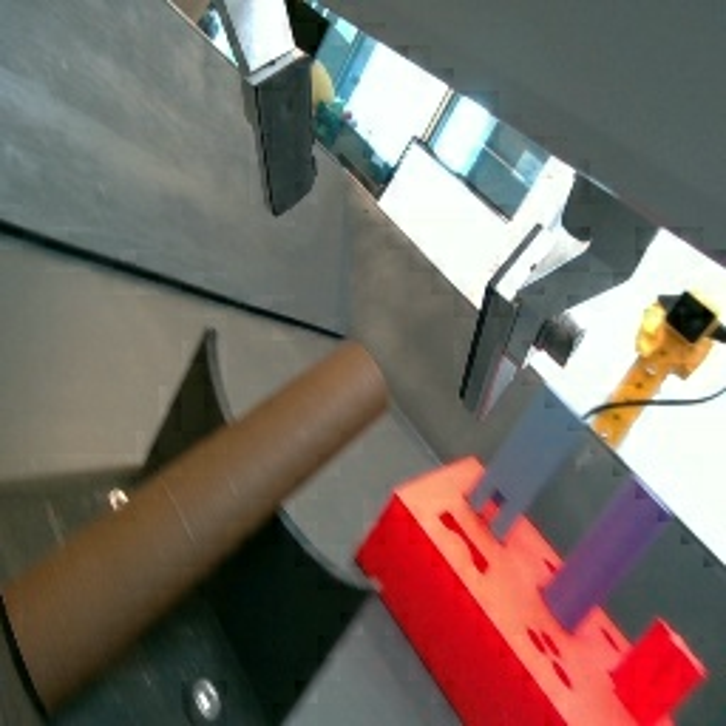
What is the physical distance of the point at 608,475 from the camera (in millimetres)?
513

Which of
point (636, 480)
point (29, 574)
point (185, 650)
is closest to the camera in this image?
point (29, 574)

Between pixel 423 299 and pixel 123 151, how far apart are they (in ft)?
1.308

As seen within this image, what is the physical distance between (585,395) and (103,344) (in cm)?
57.9

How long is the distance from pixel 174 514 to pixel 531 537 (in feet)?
1.271

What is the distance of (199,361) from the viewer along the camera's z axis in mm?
211

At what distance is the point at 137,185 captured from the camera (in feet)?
1.212

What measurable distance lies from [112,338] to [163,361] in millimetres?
35

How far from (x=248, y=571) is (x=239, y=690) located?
0.116 ft

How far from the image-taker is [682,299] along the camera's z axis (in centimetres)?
51.5

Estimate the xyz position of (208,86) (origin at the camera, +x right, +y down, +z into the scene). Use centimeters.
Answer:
(-15.0, -21.3, 45.2)

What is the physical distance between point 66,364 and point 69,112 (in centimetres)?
16.7

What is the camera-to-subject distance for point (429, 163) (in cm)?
233.3

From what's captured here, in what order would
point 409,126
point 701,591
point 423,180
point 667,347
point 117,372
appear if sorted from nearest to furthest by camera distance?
point 117,372 → point 701,591 → point 667,347 → point 423,180 → point 409,126

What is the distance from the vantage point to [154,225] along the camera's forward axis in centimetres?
38.2

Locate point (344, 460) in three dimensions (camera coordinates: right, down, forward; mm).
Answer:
(-9, 67, 401)

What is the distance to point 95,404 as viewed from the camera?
244mm

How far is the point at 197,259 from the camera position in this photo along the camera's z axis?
0.420 meters

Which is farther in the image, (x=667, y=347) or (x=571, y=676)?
(x=667, y=347)

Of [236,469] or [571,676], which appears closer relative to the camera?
[236,469]

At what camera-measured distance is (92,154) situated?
338 millimetres

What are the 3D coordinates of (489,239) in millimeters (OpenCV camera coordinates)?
(651, -448, 2141)
